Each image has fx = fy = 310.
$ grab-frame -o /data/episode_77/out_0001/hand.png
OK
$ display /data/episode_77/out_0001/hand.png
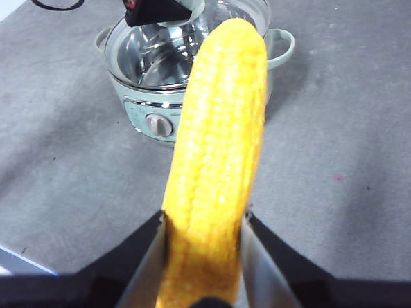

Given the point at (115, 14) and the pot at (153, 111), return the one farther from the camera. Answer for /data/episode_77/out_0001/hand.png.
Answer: point at (115, 14)
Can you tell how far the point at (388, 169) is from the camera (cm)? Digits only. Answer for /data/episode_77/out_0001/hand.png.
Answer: 41.6
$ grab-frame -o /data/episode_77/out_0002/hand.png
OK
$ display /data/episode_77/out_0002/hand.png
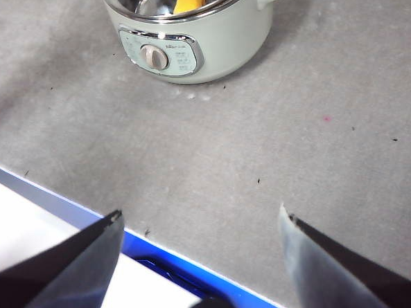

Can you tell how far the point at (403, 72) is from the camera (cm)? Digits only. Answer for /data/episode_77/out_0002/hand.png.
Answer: 44.9
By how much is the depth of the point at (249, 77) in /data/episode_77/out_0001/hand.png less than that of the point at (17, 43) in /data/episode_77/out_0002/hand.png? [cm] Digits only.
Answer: 48.7
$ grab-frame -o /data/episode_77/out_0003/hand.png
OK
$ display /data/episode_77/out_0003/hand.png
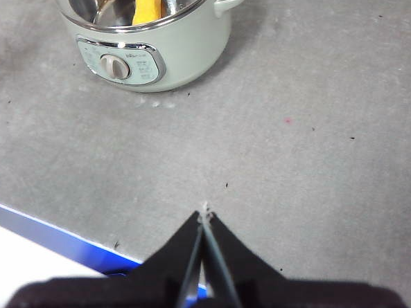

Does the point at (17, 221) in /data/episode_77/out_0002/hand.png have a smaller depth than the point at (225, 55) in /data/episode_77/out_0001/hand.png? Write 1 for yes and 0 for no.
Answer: 0
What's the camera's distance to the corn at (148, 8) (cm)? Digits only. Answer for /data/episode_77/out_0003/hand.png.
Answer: 47.0
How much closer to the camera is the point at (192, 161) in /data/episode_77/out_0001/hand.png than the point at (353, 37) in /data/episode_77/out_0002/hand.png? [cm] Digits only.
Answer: 37.2
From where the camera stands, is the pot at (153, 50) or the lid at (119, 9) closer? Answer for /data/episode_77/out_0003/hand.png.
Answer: pot
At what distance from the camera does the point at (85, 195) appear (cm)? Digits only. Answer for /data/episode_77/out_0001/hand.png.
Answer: 47.9
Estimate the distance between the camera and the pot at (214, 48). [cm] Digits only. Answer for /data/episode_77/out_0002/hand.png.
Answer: 41.7
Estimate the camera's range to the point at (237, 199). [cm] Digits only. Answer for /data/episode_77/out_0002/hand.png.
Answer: 40.8
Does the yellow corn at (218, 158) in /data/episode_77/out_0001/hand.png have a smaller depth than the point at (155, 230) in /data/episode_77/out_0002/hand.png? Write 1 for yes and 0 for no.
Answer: 1
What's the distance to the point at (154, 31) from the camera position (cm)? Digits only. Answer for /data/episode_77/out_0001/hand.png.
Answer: 49.0
